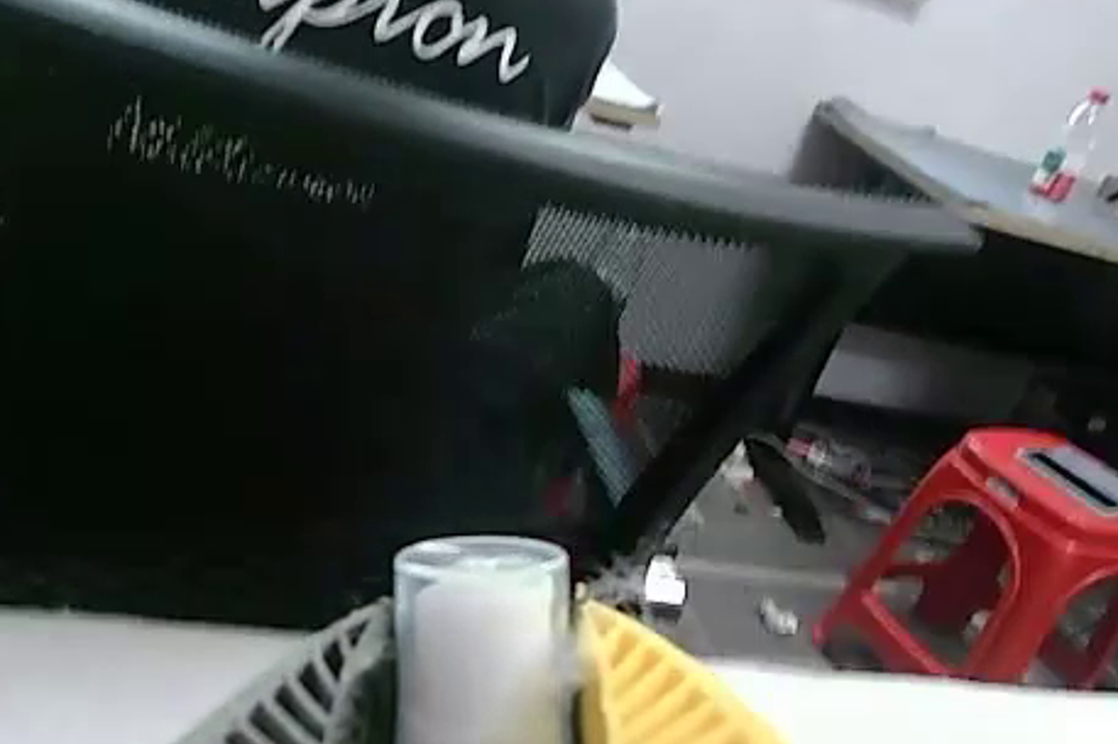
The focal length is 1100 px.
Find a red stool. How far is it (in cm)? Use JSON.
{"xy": [1065, 527], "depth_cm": 153.9}
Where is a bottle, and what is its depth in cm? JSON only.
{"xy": [1060, 167], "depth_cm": 183.9}
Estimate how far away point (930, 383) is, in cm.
256.4
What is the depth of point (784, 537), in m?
2.070
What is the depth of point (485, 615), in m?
0.120
